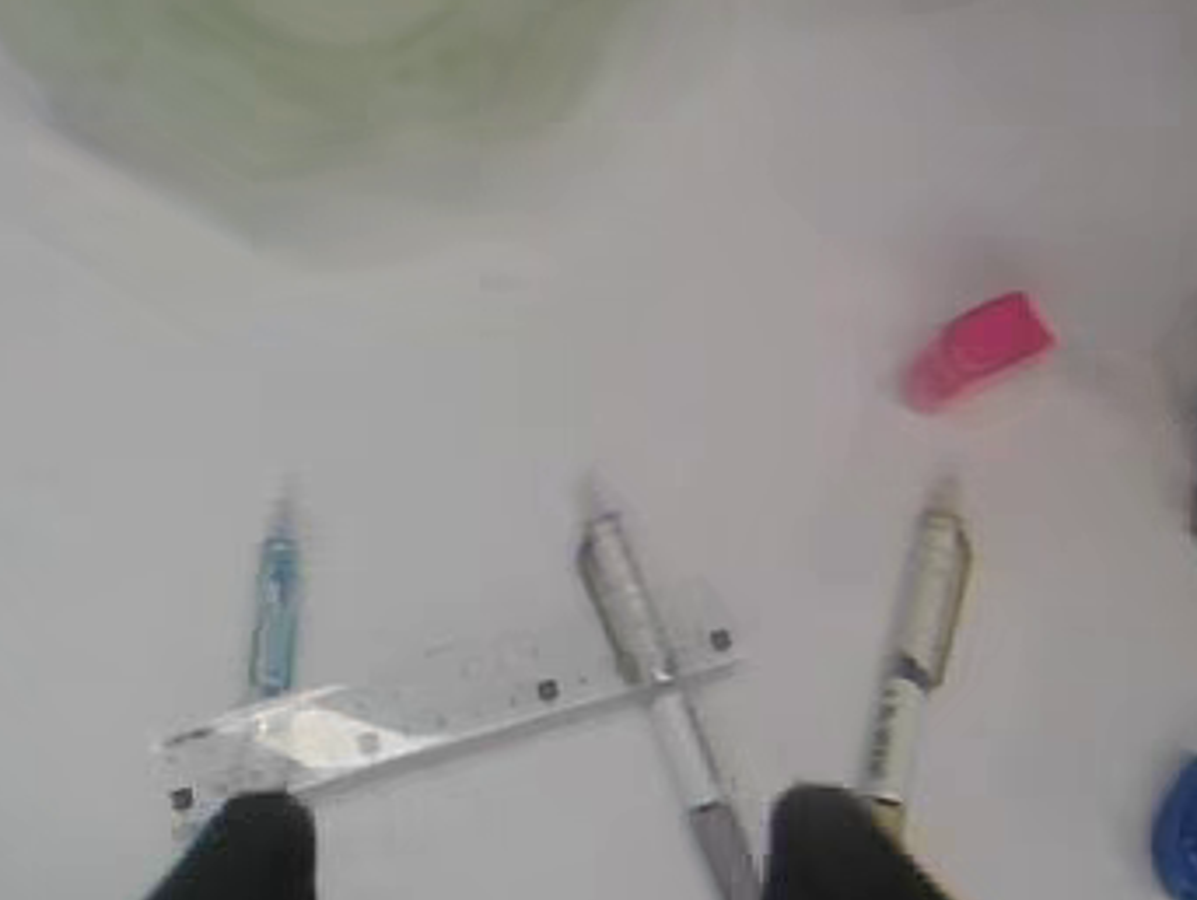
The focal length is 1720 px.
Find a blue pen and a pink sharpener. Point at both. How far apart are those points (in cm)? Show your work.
Blue pen: at (278, 555), depth ≈ 46.8 cm
Pink sharpener: at (992, 341), depth ≈ 47.4 cm
Difference across the image ≈ 20.4 cm
Depth difference = 47.4 - 46.8 = 0.6 cm
Distance = sqrt(difference across the image^2 + depth difference^2) = sqrt(20.4^2 + 0.6^2) = 20.4 cm
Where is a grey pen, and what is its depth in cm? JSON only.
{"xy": [603, 562], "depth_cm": 47.6}
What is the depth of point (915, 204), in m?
0.522
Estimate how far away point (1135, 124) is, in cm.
53.5
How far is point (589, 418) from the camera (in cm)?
49.6
